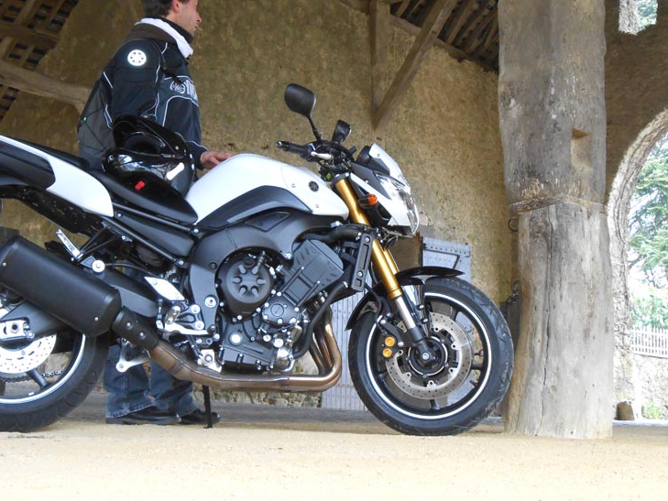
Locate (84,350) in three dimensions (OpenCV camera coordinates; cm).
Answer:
(-68, 27, 259)

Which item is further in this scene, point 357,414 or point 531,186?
point 357,414

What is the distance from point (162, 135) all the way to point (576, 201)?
140cm

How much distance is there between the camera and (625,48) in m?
10.9

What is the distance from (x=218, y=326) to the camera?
8.87ft

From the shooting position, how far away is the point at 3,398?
2.51 metres

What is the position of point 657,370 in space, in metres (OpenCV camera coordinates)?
(4.99, 1.85, 14.90)

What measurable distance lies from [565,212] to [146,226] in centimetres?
139

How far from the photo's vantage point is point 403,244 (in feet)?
20.4

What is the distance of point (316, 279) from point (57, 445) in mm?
895

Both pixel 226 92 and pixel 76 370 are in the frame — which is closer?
pixel 76 370

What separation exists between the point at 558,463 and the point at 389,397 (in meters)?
0.79

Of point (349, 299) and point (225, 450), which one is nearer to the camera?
point (225, 450)

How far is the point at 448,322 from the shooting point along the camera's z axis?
9.42ft

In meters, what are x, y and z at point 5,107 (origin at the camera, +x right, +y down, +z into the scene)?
(-3.10, -1.35, 8.91)

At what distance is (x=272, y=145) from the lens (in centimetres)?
823

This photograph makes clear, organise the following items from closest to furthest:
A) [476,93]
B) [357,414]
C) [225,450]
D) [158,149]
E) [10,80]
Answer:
[225,450], [158,149], [357,414], [10,80], [476,93]

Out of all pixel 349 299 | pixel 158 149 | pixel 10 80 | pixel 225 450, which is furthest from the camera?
pixel 349 299

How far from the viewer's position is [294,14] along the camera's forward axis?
8.58 metres

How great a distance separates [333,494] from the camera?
1.61m

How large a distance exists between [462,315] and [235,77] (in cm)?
544

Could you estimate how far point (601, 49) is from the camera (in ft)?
11.2

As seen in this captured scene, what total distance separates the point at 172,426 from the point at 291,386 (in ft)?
1.68
